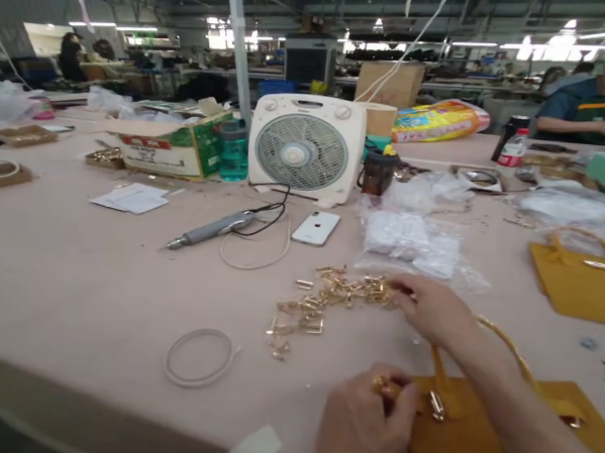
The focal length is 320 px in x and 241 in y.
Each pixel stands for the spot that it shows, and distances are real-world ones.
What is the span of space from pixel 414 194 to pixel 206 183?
601 mm

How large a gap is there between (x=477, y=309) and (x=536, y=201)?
556 mm

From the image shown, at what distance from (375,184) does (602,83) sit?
2.139 m

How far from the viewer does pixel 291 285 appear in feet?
1.966

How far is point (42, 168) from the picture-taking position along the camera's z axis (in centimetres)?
102.7

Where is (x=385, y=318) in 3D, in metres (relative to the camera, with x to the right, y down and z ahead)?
(0.130, 0.183, 0.545)

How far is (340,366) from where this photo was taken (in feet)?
1.573

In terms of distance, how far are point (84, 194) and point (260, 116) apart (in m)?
0.573

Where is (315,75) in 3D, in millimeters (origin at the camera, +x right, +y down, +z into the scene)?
(210, -2996, 4224)

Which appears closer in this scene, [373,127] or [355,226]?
[355,226]

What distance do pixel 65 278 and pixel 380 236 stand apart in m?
0.592

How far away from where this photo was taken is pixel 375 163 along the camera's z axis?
76.1 centimetres

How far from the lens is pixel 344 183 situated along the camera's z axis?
0.805m

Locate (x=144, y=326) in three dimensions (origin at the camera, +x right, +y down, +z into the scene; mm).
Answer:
(-233, 189, 522)

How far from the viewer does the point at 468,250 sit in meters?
0.681

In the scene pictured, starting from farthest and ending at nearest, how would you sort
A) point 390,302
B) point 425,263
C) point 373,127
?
point 373,127, point 425,263, point 390,302

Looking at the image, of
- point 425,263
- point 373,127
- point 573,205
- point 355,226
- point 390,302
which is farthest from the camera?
point 373,127

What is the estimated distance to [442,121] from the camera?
1487 millimetres

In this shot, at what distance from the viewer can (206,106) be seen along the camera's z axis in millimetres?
825

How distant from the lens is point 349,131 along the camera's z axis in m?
0.708

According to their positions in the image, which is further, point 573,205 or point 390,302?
point 573,205

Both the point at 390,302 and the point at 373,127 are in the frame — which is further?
the point at 373,127

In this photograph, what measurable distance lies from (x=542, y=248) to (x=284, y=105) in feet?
2.380
